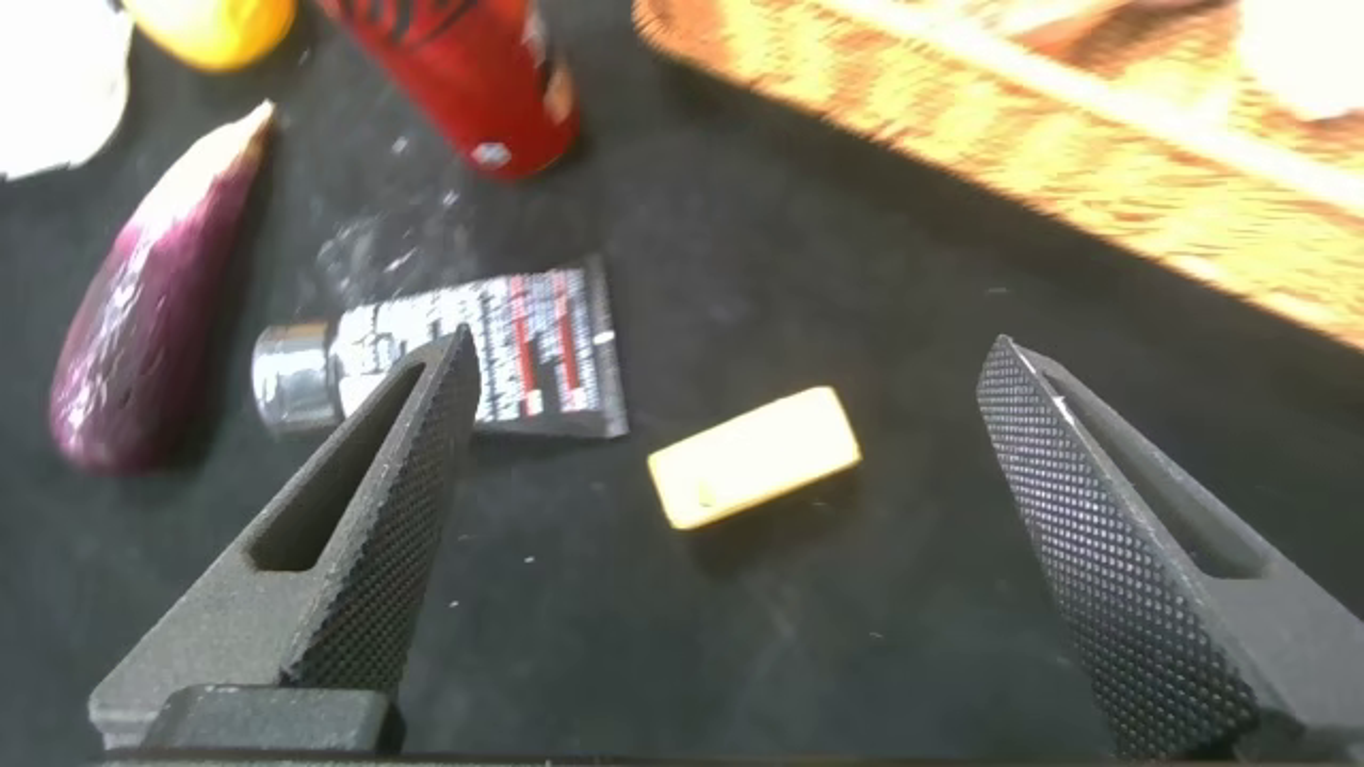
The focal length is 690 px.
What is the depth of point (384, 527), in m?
0.086
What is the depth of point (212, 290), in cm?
29.7
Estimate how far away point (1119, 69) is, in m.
0.261
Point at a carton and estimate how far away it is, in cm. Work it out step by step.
Pixel: (753, 452)
Edge pixels: (660, 496), (847, 420)
Size in pixels = √((847 - 660)² + (496 - 420)²) = 202 px
Real size ≈ 6.6 cm
Distance = focal length · real size / size in pixels = 690 · 6.6 / 202 = 22.5 cm
